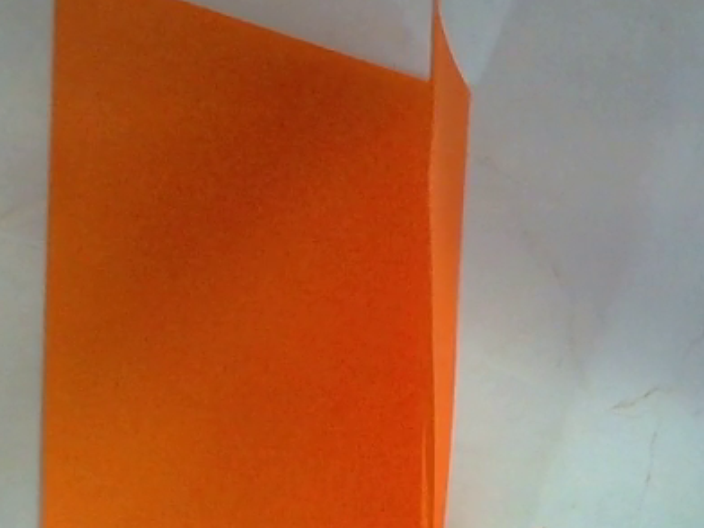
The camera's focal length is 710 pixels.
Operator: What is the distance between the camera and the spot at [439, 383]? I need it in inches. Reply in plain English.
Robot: Looking through the camera, the spot at [439, 383] is about 7 in away.
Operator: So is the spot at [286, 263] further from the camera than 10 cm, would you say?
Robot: yes
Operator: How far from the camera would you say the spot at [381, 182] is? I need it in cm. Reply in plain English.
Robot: Seen from the camera, the spot at [381, 182] lies at a depth of 16 cm.
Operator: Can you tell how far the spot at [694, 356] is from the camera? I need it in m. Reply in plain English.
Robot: From where the picture was taken, the spot at [694, 356] is about 0.27 m away.
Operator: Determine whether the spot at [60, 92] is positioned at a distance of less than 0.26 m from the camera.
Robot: yes
